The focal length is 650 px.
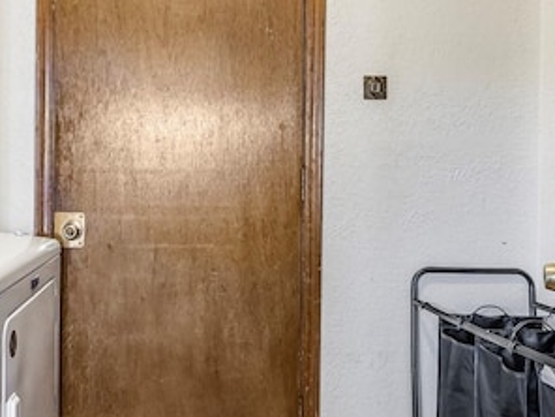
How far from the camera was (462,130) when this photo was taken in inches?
86.3

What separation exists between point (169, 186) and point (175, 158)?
9cm

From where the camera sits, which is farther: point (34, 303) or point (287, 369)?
point (287, 369)

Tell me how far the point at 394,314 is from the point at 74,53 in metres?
1.31

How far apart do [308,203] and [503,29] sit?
824 millimetres

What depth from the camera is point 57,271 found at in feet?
6.14

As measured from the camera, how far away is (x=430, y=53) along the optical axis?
216cm

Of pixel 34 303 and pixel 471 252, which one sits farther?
pixel 471 252

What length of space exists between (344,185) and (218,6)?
2.25 feet

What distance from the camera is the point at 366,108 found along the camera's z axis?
6.99 ft

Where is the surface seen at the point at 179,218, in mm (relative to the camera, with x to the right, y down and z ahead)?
(-314, 32, 2042)

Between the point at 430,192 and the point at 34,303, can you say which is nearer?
the point at 34,303

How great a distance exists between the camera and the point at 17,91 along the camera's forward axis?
6.39ft

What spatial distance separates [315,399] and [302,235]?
51 cm

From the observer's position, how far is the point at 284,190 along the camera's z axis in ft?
6.88

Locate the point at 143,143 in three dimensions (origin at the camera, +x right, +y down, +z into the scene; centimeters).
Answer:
(-42, -20, 201)

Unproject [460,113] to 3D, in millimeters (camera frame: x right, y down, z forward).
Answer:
(561, -302, 2186)

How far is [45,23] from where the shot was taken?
1922 mm

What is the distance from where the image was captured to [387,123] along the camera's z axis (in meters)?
2.15

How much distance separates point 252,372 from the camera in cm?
210

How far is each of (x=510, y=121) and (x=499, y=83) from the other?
4.9 inches
